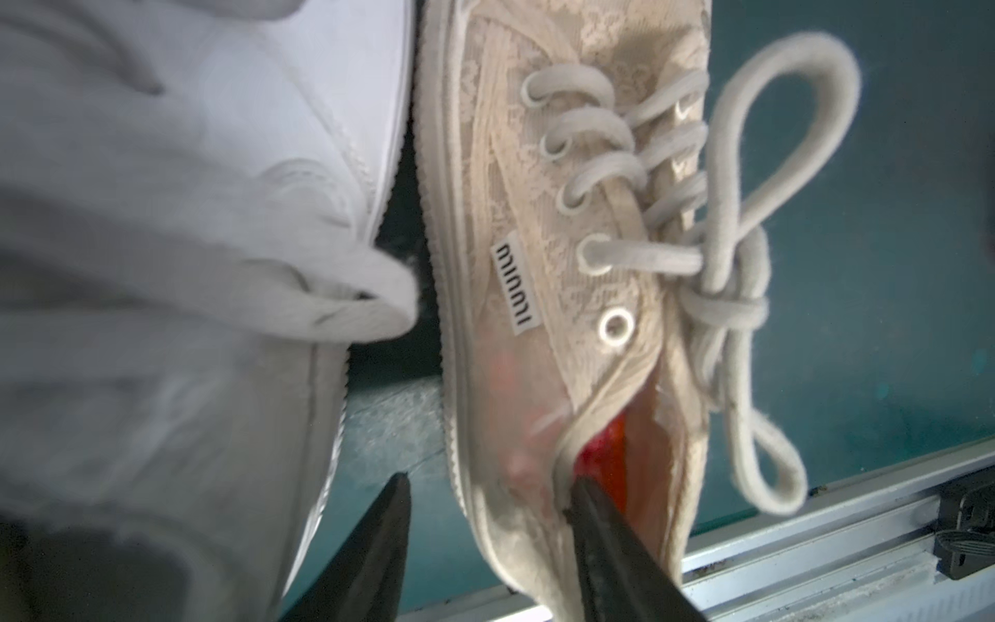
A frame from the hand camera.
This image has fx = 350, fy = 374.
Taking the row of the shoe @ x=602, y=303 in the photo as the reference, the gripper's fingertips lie below it.
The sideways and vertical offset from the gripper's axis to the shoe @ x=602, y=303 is 26 mm right and 50 mm up.
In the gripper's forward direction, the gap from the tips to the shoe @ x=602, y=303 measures 13 mm.
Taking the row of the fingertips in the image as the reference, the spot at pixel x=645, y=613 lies below it.
